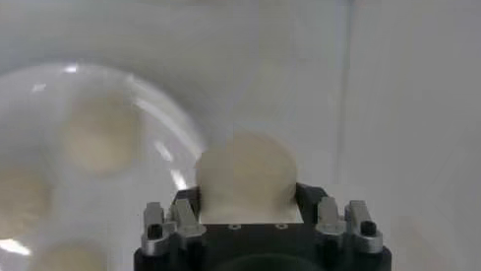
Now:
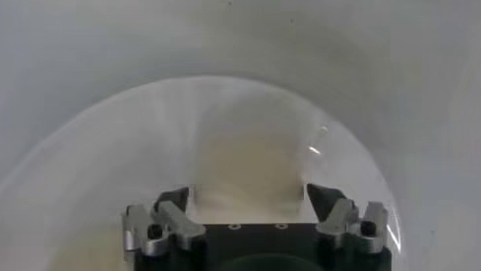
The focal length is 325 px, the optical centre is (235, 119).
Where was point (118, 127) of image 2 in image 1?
[8, 95]
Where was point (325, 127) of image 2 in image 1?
[151, 94]
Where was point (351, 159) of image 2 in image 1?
[171, 114]
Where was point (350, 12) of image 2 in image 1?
[176, 23]
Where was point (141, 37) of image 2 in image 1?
[26, 41]
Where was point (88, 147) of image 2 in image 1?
out of view
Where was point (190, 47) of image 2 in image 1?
[62, 47]
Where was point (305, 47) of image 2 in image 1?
[144, 46]
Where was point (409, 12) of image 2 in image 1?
[219, 23]
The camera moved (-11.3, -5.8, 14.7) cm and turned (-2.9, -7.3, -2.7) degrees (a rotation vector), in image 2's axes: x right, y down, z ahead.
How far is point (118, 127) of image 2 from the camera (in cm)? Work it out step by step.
Match in image 1: (8, 95)
Lens distortion: small
With the camera's turn undone = (8, 95) rotated by (2.9, 7.3, 2.7) degrees = (65, 72)
Parallax in y = 72 - 127 = -55 px
Pixels from centre = 72 - 119 = -47 px
Depth = (focal length · move down - pixels from centre · move ahead) / parallax = (325 · (-5.8) - (-47) · 14.7) / (-55) = (-1885 - (-690.9)) / (-55) = -1194.1 / (-55) = 21.7 cm
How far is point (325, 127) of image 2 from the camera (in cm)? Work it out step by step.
Match in image 1: (151, 94)
Lens distortion: small
With the camera's turn undone = (151, 94) rotated by (2.9, 7.3, 2.7) degrees = (195, 75)
Parallax in x = 195 - 325 = -130 px
Pixels from centre = 195 - 235 = -40 px
Depth = (focal length · move right - pixels from centre · move ahead) / parallax = (325 · (-11.3) - (-40) · 14.7) / (-130) = (-3672.5 - (-588)) / (-130) = -3084.5 / (-130) = 23.7 cm
